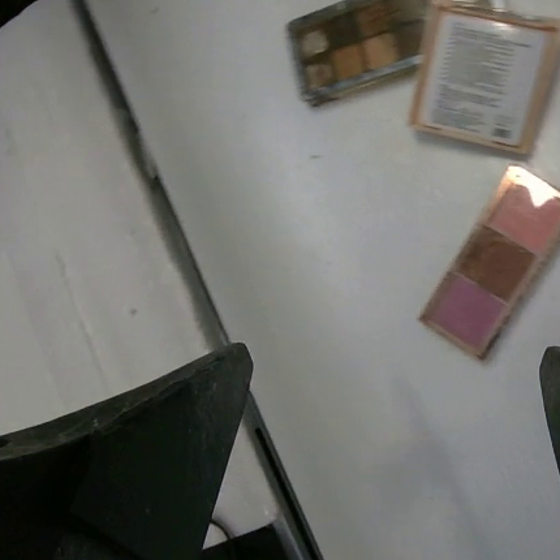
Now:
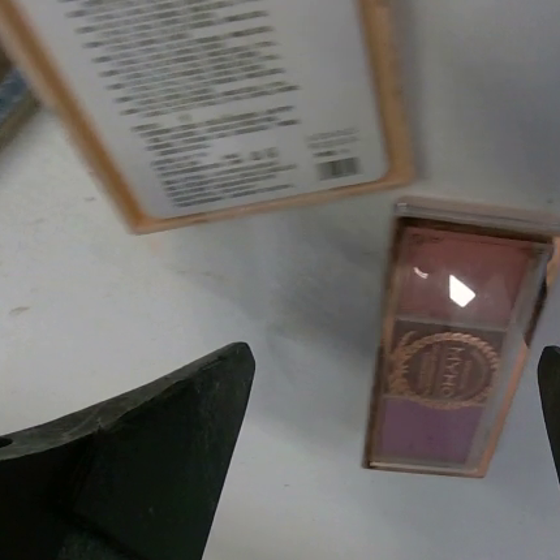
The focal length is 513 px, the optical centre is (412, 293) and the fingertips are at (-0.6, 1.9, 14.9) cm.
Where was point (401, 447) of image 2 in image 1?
[445, 314]
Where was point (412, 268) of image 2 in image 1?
[506, 198]
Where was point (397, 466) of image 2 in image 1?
[435, 330]
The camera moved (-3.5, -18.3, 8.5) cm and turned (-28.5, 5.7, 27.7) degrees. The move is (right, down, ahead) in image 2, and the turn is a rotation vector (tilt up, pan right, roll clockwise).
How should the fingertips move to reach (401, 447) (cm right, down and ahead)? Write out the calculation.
Same point in image 1: (445, 314)
Lens distortion: small
With the camera's turn undone = (445, 314) rotated by (28.5, -5.7, -27.7) degrees = (336, 45)
Shift in y = 45 − 447 = -402 px
Pixels from centre = 45 − 293 = -248 px
Depth = (focal length × move down − pixels from centre × move ahead) / shift = (513 × (-18.3) − (-248) × 8.5) / (-402) = (-9387.9 − (-2108)) / (-402) = -7279.9 / (-402) = 18.1 cm
Right of the camera = (x − centre x) × depth / focal length = (401 − 412) × 18.1 / 513 = -0.4 cm
Down from the camera = (y − centre y) × depth / focal length = (447 − 293) × 18.1 / 513 = 5.4 cm
From the fingertips = (right, down, depth) − fingertips = (-0.4, 5.4, 18.1) − (-0.6, 1.9, 14.9) = (0.2, 3.5, 3.2) cm
Between the fingers? no
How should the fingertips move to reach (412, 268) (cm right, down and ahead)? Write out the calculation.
Same point in image 1: (506, 198)
Lens distortion: small
With the camera's turn undone = (506, 198) rotated by (28.5, -5.7, -27.7) degrees = (331, -141)
Shift in y = -141 − 268 = -409 px
Pixels from centre = -141 − 293 = -434 px
Depth = (focal length × move down − pixels from centre × move ahead) / shift = (513 × (-18.3) − (-434) × 8.5) / (-409) = (-9387.9 − (-3689)) / (-409) = -5698.9 / (-409) = 13.9 cm
Right of the camera = (x − centre x) × depth / focal length = (412 − 412) × 13.9 / 513 = 0.0 cm
Down from the camera = (y − centre y) × depth / focal length = (268 − 293) × 13.9 / 513 = -0.7 cm
From the fingertips = (right, down, depth) − fingertips = (0.0, -0.7, 13.9) − (-0.6, 1.9, 14.9) = (0.6, -2.6, -1.0) cm
Between the fingers? no
